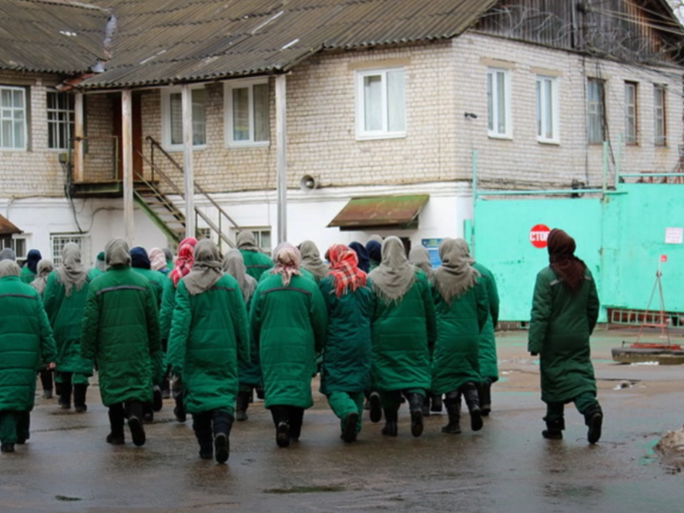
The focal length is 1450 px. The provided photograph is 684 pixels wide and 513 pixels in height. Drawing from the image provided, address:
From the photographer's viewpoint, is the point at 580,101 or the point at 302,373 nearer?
the point at 302,373

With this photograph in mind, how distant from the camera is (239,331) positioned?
457 inches

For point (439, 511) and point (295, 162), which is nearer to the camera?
point (439, 511)

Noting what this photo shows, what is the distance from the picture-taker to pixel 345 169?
28.5 m

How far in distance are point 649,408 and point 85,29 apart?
847 inches

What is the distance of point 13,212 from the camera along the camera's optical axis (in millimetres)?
29435

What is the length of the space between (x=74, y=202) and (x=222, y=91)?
13.1 feet

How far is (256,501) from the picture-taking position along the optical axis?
942 centimetres

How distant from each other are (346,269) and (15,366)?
2.94 m

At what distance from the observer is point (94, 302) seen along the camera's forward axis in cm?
1196

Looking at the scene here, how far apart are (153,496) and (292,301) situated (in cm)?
273

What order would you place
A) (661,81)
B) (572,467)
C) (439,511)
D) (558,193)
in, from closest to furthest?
1. (439,511)
2. (572,467)
3. (558,193)
4. (661,81)

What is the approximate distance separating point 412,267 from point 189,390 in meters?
2.66

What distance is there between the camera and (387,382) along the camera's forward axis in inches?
494

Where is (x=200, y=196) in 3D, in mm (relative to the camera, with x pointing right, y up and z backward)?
(-2987, 1270, -30401)

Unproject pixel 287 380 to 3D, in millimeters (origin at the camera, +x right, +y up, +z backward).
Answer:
(-444, -1008, -11782)

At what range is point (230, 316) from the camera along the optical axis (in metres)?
11.5

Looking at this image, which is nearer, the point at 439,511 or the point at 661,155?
the point at 439,511

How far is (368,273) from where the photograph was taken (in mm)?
13304

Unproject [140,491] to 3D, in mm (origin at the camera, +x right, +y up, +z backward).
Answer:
(-1381, -1611, -9903)

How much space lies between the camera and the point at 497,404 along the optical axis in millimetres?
15125

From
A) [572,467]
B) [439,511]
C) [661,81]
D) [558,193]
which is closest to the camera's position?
[439,511]

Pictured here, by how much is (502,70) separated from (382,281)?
1665 centimetres
